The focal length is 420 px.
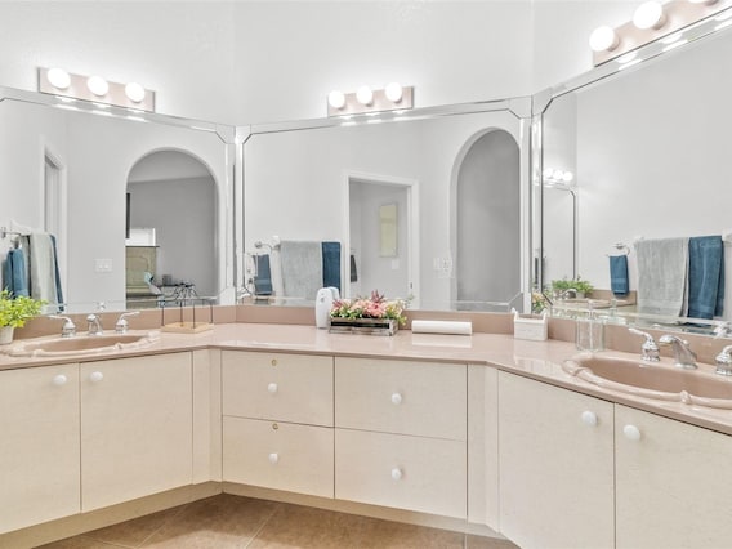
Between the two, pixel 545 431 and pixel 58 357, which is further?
pixel 58 357

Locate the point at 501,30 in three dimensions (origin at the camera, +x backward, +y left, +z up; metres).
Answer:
(-2.07, -0.67, 1.20)

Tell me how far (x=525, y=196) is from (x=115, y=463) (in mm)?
2077

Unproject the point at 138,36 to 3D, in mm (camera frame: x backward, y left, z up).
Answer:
(-2296, 1227, 1284)

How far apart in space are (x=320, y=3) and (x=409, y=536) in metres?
2.74

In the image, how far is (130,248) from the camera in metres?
2.23

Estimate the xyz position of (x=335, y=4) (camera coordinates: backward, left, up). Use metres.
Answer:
(-2.38, 0.17, 1.52)

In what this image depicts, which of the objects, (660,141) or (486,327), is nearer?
(660,141)

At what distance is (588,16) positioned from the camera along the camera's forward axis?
1.81 meters

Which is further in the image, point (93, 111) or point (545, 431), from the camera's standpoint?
point (93, 111)

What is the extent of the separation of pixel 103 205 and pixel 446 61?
1.91m

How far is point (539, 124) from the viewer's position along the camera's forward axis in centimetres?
197

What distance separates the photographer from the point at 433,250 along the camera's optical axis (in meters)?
2.15

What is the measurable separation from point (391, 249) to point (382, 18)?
1.26 metres

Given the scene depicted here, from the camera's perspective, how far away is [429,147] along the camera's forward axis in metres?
2.16

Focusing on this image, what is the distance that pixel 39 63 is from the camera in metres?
2.06

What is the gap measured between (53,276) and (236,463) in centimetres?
127

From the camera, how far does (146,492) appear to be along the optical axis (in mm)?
1695

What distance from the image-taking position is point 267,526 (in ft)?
6.03

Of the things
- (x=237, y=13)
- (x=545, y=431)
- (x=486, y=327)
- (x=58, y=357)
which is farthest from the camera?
(x=237, y=13)

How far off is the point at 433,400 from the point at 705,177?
46.4 inches

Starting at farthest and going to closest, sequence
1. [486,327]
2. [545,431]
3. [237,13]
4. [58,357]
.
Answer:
[237,13], [486,327], [58,357], [545,431]

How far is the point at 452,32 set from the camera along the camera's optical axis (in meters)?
2.16
